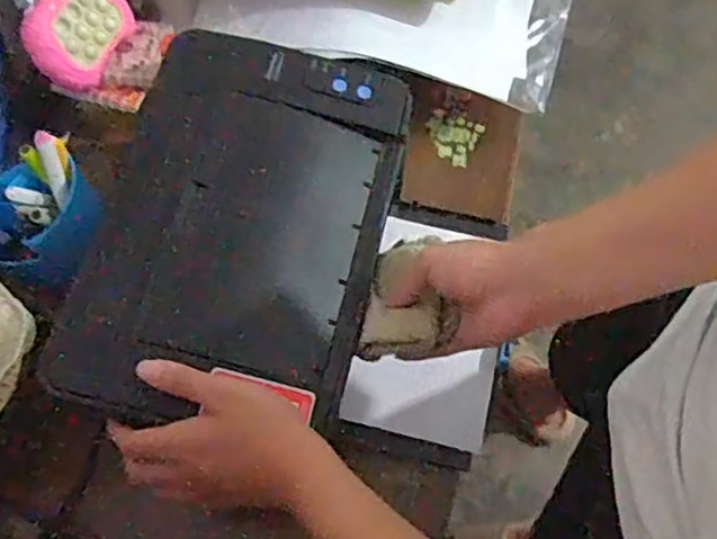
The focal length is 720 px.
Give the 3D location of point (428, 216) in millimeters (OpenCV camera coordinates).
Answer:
(71, -54, 735)

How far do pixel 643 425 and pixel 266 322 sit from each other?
276mm

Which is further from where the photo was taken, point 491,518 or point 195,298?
point 491,518

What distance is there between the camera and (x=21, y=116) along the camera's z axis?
0.712 meters

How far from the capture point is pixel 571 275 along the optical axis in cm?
45.6

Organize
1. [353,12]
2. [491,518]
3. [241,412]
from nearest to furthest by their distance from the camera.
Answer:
[241,412] < [491,518] < [353,12]

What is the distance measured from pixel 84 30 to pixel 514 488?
590 millimetres

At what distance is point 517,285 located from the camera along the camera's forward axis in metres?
0.480

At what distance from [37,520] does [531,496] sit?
1.428 ft

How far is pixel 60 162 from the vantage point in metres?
0.637

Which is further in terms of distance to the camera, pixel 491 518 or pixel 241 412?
pixel 491 518

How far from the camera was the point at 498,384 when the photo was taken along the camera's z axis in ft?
2.184

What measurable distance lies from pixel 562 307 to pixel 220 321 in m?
0.250

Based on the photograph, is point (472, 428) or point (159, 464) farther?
point (472, 428)

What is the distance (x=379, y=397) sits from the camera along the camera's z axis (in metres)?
0.661

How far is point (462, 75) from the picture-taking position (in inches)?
28.68

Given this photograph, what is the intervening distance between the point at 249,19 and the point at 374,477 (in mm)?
474

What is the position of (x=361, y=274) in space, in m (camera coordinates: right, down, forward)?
(0.003, 0.004, 0.574)

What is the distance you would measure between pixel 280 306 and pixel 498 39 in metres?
0.394

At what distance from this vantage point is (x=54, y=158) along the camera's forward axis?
634mm

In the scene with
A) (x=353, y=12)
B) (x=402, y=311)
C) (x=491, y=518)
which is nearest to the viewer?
(x=402, y=311)

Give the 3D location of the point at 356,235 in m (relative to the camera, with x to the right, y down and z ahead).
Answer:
(-0.002, -0.027, 0.583)

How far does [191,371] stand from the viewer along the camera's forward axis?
49.3cm
